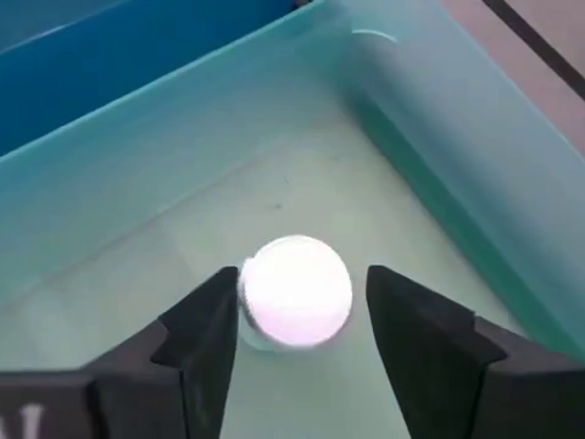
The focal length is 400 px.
What's the depth to point <439, 343>? 7.2 cm.
I need to know if point <358, 346> is closer than 6.5 cm to the camera. No.
Is a white-capped bottle in the frame? Yes.
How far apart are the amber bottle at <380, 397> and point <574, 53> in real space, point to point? Not visible.
